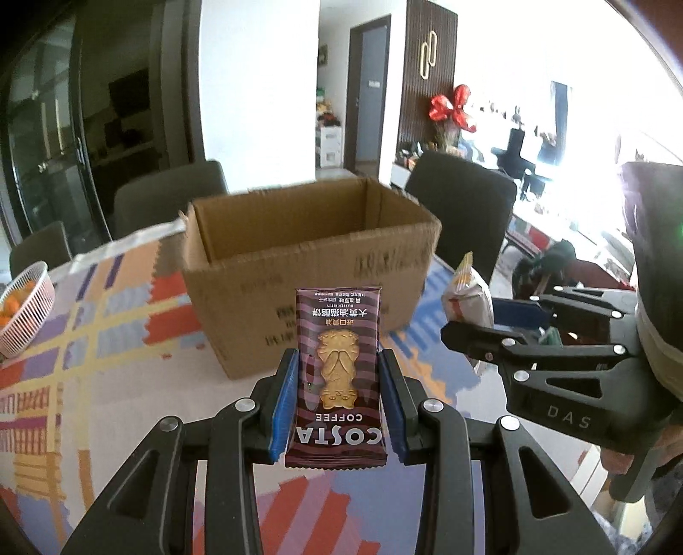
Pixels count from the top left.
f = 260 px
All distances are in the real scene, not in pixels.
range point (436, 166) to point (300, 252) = 30.0 inches
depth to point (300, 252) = 7.6 inches
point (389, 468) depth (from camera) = 8.0 inches
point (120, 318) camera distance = 12.4 inches
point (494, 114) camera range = 89.7 inches
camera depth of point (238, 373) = 10.2 inches
